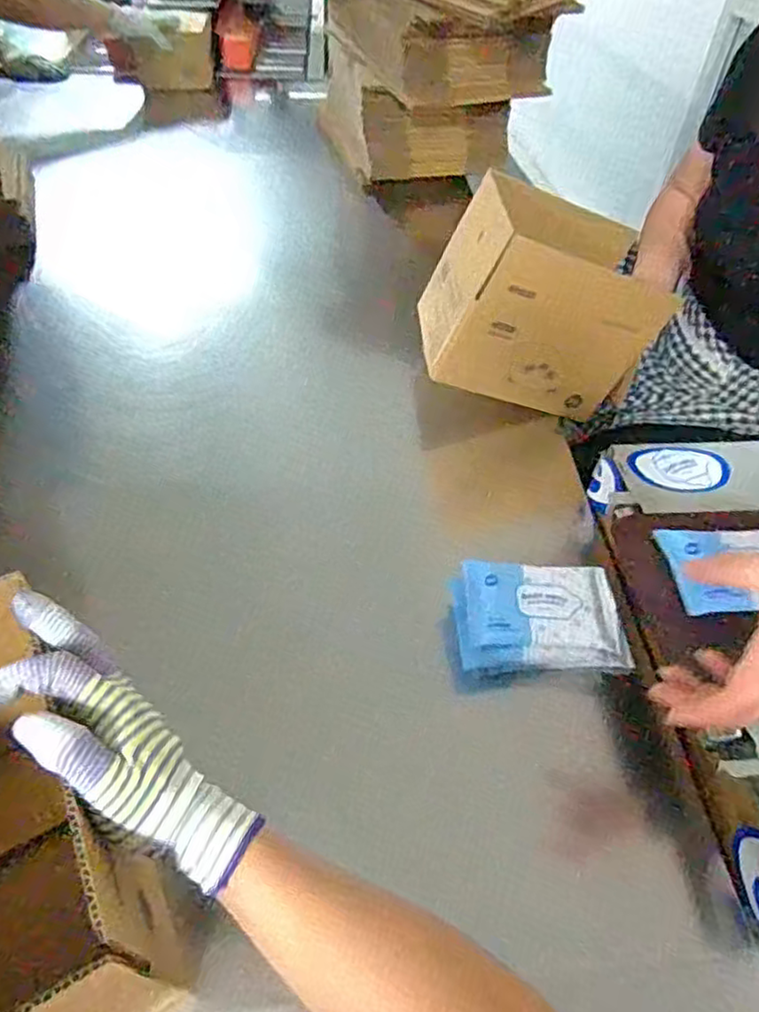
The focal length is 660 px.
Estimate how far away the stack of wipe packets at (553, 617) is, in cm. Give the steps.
Edge pixels: (453, 617), (620, 618)
True size ≈ 15.0 cm
Size in the image = sqrt((620 - 453)^2 + (618 - 617)^2) = 167 px
Distance = focal length * true size / size in the image = 660 * 15.0 / 167 = 59.3 cm
